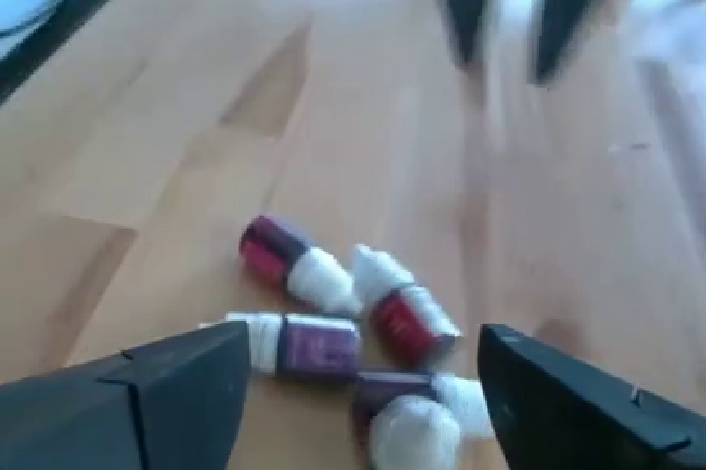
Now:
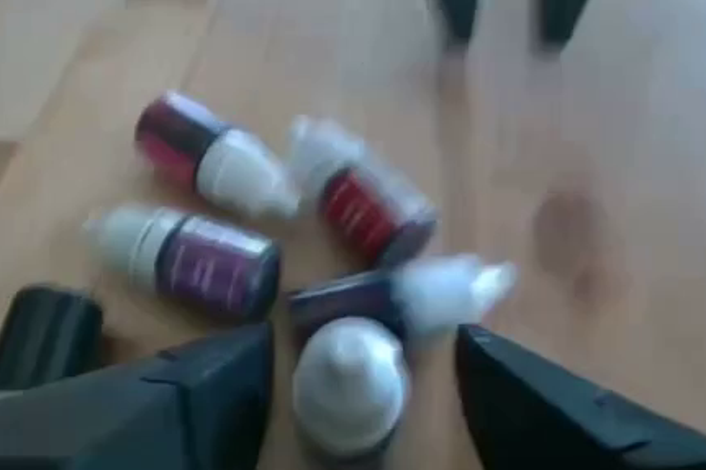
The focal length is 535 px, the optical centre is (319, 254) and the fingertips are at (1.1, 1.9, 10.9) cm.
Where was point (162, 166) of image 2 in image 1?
[260, 266]
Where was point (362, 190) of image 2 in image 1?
[407, 306]
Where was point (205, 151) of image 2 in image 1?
[296, 260]
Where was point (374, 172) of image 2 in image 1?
[417, 293]
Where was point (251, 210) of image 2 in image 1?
[326, 309]
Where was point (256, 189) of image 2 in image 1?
[332, 293]
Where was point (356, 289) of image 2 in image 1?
[405, 381]
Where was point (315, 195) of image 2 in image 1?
[371, 306]
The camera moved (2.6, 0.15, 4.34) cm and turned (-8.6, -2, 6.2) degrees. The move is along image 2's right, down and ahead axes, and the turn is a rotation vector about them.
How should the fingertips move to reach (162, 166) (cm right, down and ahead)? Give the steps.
Same point in image 1: (260, 266)
Lens distortion: small
Corrected for the turn = (260, 266) rotated by (8.6, 2, -6.2) degrees = (276, 191)
Shift in x = 276 − 162 = 114 px
Pixels from centre = 276 − 319 = -43 px
Depth = (focal length × move right − pixels from centre × move ahead) / shift = (535 × 2.6 − (-43) × 4.34) / 114 = (1391 − (-186.62)) / 114 = 1577.62 / 114 = 13.8 cm
Right of the camera = (x − centre x) × depth / focal length = (162 − 319) × 13.8 / 535 = -4.0 cm
Down from the camera = (y − centre y) × depth / focal length = (166 − 254) × 13.8 / 535 = -2.3 cm
From the fingertips = (right, down, depth) − fingertips = (-4.0, -2.3, 13.8) − (1.1, 1.9, 10.9) = (-5.1, -4.2, 2.9) cm
Between the fingers? no
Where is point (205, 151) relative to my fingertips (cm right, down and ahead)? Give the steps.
Same point in image 1: (296, 260)
Lens distortion: small
Corrected for the turn = (296, 260) rotated by (8.6, 2, -6.2) degrees = (311, 181)
Shift in x = 311 − 205 = 106 px
Pixels from centre = 311 − 319 = -8 px
Depth = (focal length × move right − pixels from centre × move ahead) / shift = (535 × 2.6 − (-8) × 4.34) / 106 = (1391 − (-34.72)) / 106 = 1425.72 / 106 = 13.5 cm
Right of the camera = (x − centre x) × depth / focal length = (205 − 319) × 13.5 / 535 = -2.9 cm
Down from the camera = (y − centre y) × depth / focal length = (151 − 254) × 13.5 / 535 = -2.6 cm
From the fingertips = (right, down, depth) − fingertips = (-2.9, -2.6, 13.5) − (1.1, 1.9, 10.9) = (-4.0, -4.5, 2.6) cm
Between the fingers? no
